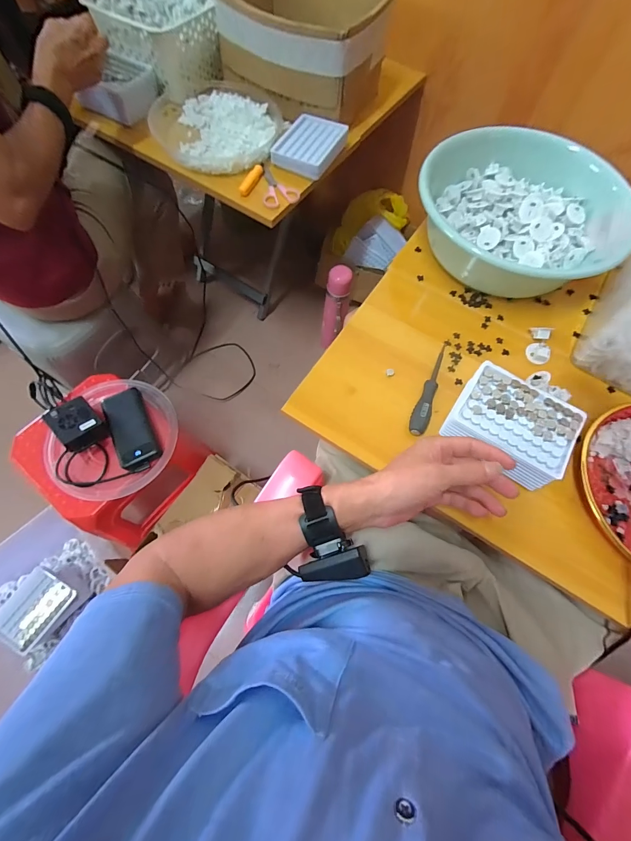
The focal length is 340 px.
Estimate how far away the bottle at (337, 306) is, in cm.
92.0
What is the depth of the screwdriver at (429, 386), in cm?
45.6
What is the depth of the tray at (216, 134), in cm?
63.9
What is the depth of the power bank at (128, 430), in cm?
65.3
